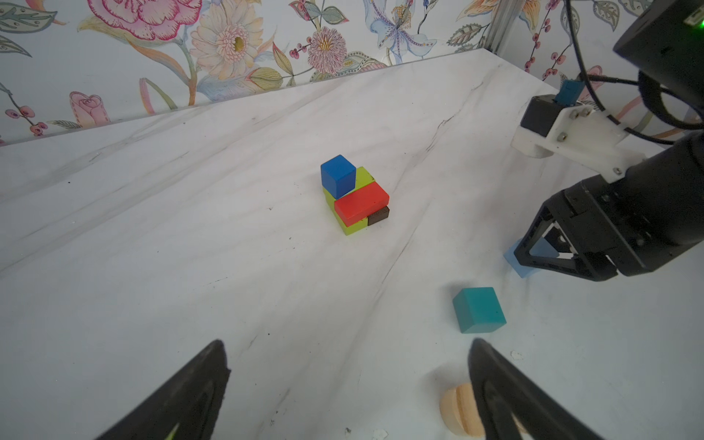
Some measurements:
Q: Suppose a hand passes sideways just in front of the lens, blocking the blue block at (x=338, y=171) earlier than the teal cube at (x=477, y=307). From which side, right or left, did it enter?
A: left
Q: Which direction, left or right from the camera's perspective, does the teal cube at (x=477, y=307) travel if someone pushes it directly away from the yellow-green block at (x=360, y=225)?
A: right
